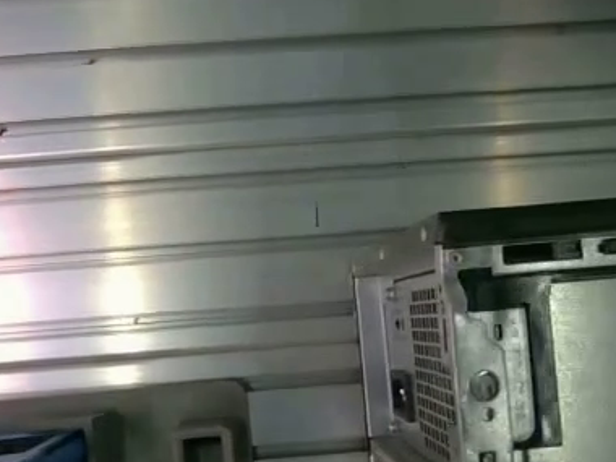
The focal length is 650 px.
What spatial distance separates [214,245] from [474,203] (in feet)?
0.507

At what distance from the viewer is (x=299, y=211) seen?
38.0 cm

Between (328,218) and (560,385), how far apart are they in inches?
7.34

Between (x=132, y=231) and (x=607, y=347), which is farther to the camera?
(x=132, y=231)

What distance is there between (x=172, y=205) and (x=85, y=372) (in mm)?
109

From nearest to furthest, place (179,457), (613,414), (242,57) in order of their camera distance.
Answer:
(613,414)
(179,457)
(242,57)

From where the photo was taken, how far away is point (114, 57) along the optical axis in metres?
0.385

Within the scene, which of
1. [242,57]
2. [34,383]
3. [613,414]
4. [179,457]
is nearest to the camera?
[613,414]

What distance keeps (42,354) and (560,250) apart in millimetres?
280

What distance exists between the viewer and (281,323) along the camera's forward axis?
0.370 metres

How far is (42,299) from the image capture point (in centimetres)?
35.9

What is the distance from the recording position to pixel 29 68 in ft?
1.244

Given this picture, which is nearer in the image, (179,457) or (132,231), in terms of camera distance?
(179,457)

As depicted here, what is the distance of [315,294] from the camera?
0.374m

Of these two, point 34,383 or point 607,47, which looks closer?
point 34,383

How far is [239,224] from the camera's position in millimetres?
376

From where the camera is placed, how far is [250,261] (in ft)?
1.225

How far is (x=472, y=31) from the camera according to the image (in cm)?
40.5

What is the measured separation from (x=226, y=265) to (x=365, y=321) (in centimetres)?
8.6

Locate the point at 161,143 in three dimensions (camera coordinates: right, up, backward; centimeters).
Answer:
(-8.6, 5.1, -37.9)

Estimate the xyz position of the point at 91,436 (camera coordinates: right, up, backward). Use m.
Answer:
(-0.109, -0.103, -0.308)

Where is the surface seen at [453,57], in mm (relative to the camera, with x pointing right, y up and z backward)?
(86, 103, -402)

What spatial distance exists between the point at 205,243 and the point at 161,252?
2.6 cm
